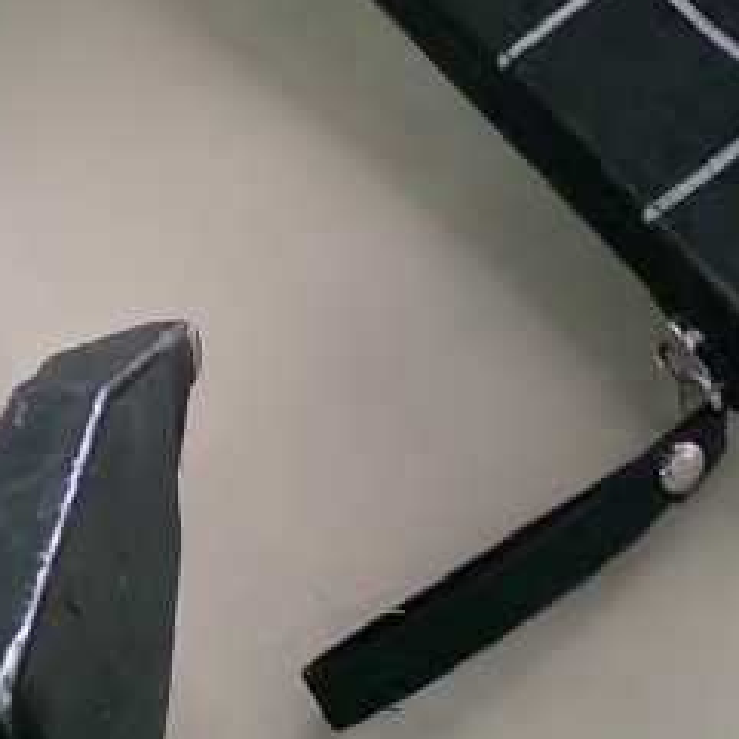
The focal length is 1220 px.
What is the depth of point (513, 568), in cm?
16.8
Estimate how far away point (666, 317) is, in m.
0.19
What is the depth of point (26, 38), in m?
0.26
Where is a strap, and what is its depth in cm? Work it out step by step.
Location: (498, 571)
Edges: (320, 705), (721, 444)
Size in the image = √((721 - 320)² + (705 - 444)²) = 478 px
Real size ≈ 6.7 cm
Depth = focal length × real size / size in the image = 1220 × 6.7 / 478 = 17.1 cm
